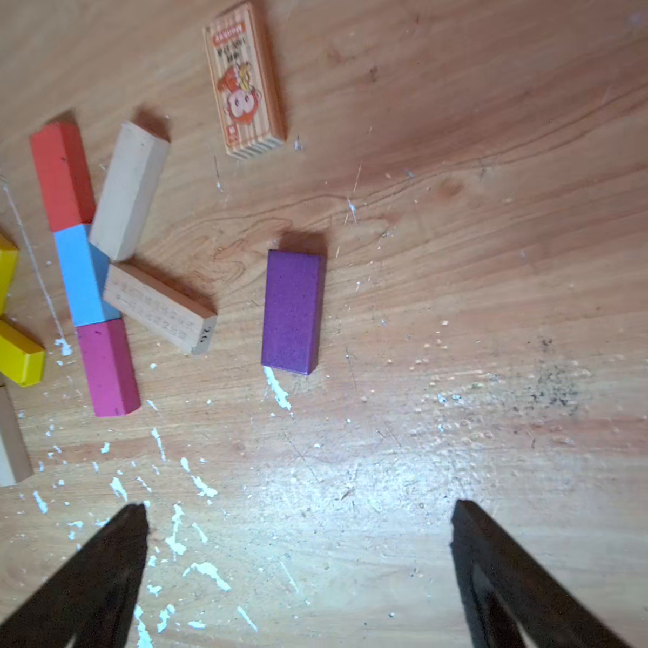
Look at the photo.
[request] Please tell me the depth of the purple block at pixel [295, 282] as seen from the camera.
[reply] 187 mm.
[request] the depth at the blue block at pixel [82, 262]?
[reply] 237 mm.
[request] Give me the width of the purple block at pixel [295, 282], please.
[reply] 31 mm.
